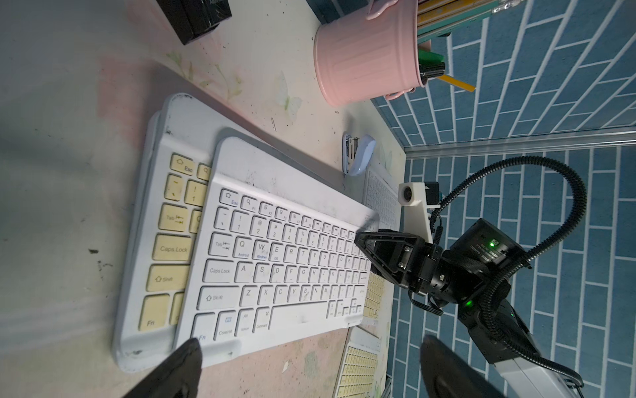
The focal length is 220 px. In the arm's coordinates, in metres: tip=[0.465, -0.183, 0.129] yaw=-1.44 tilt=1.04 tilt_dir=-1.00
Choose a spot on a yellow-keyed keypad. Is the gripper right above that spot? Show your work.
Yellow-keyed keypad: at (168, 247)
Spot straight below the gripper: (197, 288)
Error right in the picture ~ -0.014 m
Error up in the picture ~ 0.028 m
Picture right, in the arm's axes = (cos(yaw), sin(yaw)) = (cos(-1.44), sin(-1.44)) = (0.130, -0.991)
Picture up, in the arm's axes = (-sin(yaw), cos(yaw)) = (0.991, 0.130)
Move = error right * picture right + error up * picture up = -0.014 * (0.130, -0.991) + 0.028 * (0.991, 0.130) = (0.026, 0.018) m
New position = tip + move = (0.465, -0.183) + (0.026, 0.018) = (0.491, -0.165) m
Length of the move = sqrt(0.026**2 + 0.018**2) = 0.032 m
Lined up (within 0.02 m)? 0.032 >= 0.02, so no
